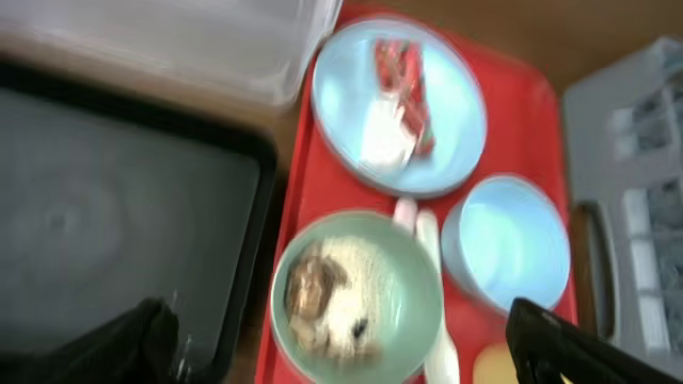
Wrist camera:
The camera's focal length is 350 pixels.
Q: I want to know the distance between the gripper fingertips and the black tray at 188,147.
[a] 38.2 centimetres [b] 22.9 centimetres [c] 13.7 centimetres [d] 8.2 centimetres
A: [b] 22.9 centimetres
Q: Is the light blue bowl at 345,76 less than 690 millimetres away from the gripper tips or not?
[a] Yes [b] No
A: [a] Yes
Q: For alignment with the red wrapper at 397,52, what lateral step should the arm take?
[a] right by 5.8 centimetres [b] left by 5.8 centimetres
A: [a] right by 5.8 centimetres
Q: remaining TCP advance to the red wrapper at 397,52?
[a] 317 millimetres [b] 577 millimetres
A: [a] 317 millimetres
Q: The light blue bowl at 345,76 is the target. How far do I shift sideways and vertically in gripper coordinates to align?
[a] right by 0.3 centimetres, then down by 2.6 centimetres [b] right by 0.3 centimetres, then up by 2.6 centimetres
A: [b] right by 0.3 centimetres, then up by 2.6 centimetres
